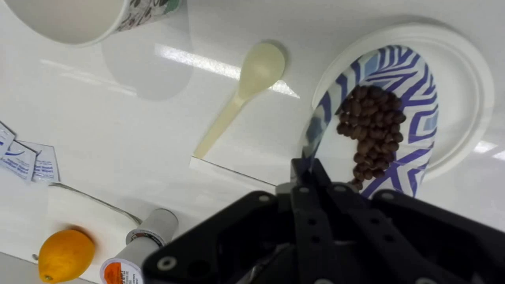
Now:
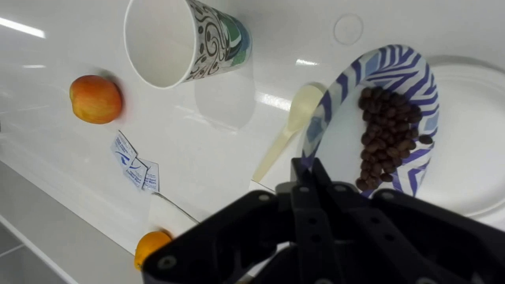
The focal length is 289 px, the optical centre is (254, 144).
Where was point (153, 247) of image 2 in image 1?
[65, 252]
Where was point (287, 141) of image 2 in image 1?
[238, 110]
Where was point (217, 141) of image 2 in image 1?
[143, 112]
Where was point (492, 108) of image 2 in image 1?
[447, 69]
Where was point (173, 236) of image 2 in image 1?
[89, 231]
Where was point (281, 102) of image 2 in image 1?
[228, 64]
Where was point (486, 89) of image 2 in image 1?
[444, 51]
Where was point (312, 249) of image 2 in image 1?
on the gripper
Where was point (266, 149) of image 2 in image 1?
[211, 120]
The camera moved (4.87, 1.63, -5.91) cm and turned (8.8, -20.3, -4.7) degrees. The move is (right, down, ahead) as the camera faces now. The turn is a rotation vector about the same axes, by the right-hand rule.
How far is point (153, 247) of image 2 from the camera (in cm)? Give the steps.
Match in image 1: (65, 252)
Lens distortion: small
With the camera's turn undone = (65, 252) rotated by (-8.8, 20.3, 4.7) degrees = (172, 274)
Shift in y = 274 - 247 = 27 px
Pixels from centre = 274 - 144 = 130 px
Depth = (focal length * move down - pixels from centre * move ahead) / shift = (289 * 1.63 - 130 * (-5.91)) / 27 = (471.07 - (-768.3)) / 27 = 1239.37 / 27 = 45.9 cm
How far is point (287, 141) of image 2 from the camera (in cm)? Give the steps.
Match in image 1: (238, 110)
Lens distortion: small
With the camera's turn undone = (238, 110) rotated by (-8.8, 20.3, 4.7) degrees = (344, 158)
Shift in x = 344 - 287 = 57 px
Pixels from centre = 344 - 254 = 90 px
Depth = (focal length * move right - pixels from centre * move ahead) / shift = (289 * 4.87 - 90 * (-5.91)) / 57 = (1407.43 - (-531.9)) / 57 = 1939.33 / 57 = 34.0 cm
